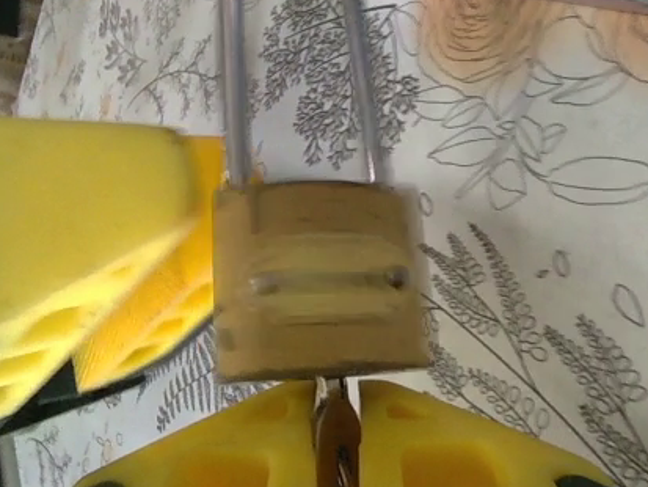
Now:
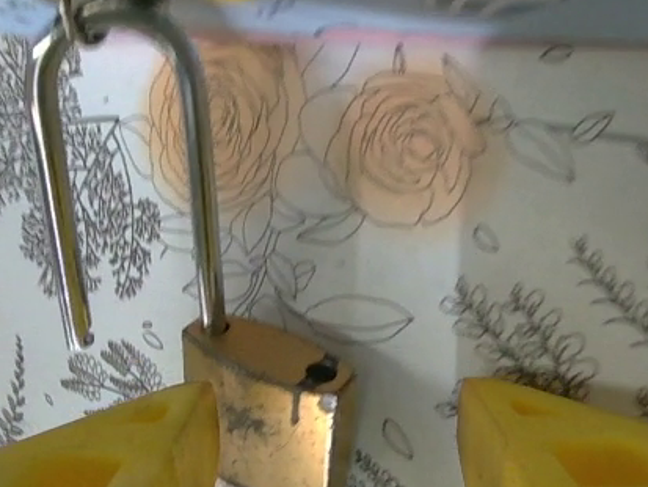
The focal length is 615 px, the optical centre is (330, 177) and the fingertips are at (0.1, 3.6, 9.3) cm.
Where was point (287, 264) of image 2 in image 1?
[536, 128]
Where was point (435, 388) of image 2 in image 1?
out of view
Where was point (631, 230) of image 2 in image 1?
out of view
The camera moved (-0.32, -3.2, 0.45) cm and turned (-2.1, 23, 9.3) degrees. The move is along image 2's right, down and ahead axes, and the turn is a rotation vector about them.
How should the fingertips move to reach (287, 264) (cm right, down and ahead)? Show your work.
Same point in image 1: (536, 128)
Lens distortion: small
With the camera's turn undone = (536, 128) rotated by (2.1, -23, -9.3) degrees = (271, 96)
Disparity in y = 96 - 264 = -168 px
Pixels from centre = 96 - 177 = -81 px
Depth = (focal length * move down - pixels from centre * move ahead) / disparity = (615 * (-3.2) - (-81) * 0.45) / (-168) = (-1968 - (-36.45)) / (-168) = -1931.55 / (-168) = 11.5 cm
Right of the camera = (x - centre x) * depth / focal length = (287 - 330) * 11.5 / 615 = -0.8 cm
Down from the camera = (y - centre y) * depth / focal length = (264 - 177) * 11.5 / 615 = 1.6 cm
Offset = (right, down, depth) - fingertips = (-0.8, 1.6, 11.5) - (0.1, 3.6, 9.3) = (-0.9, -2.0, 2.2) cm
Between the fingers? no
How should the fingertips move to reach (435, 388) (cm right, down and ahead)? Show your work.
Same point in image 1: out of view, so can't triangulate
Estimated depth ≈ 9.9 cm
Right of the camera = (x - centre x) * depth / focal length = (435 - 330) * 9.9 / 615 = 1.7 cm
Down from the camera = (y - centre y) * depth / focal length = (388 - 177) * 9.9 / 615 = 3.4 cm
Offset = (right, down, depth) - fingertips = (1.7, 3.4, 9.9) - (0.1, 3.6, 9.3) = (1.6, -0.2, 0.6) cm
Between the fingers? maybe
